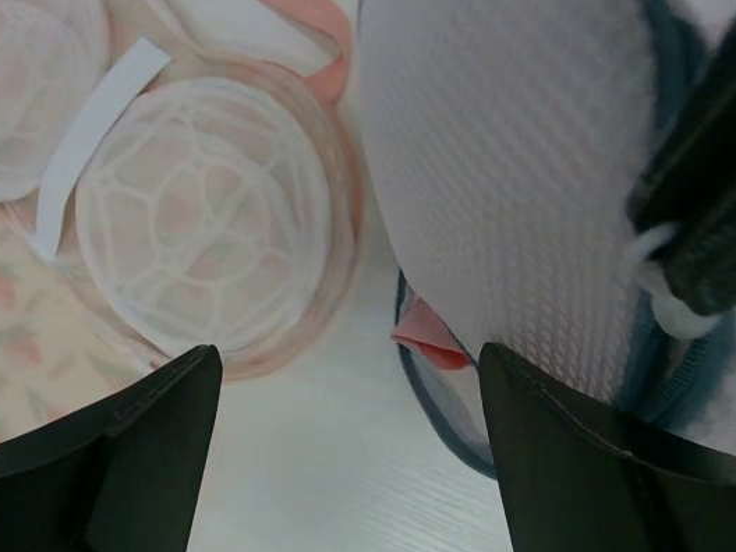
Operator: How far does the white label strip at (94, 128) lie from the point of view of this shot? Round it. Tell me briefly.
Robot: I'd say 29 centimetres.
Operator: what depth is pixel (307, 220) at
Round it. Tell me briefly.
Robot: Roughly 29 centimetres from the viewpoint.
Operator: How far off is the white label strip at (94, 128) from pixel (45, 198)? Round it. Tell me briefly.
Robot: ~5 centimetres
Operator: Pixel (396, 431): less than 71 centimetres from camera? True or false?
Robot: True
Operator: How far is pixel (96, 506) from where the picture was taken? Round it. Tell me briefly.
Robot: 8 centimetres or so.
